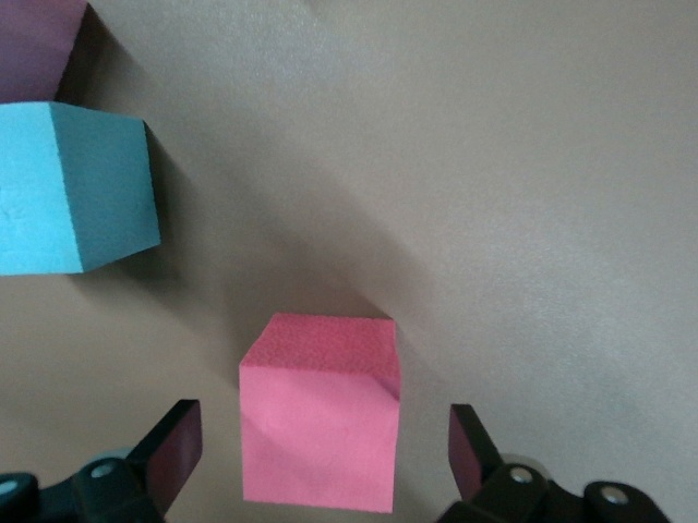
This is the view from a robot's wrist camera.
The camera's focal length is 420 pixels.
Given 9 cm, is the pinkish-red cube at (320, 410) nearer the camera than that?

no

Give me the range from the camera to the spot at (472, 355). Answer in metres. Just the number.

0.210

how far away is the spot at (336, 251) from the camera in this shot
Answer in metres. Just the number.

0.203

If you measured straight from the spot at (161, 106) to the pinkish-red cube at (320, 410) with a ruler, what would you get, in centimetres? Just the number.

15.3

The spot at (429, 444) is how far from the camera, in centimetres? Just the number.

22.3

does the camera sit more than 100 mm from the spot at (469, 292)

yes

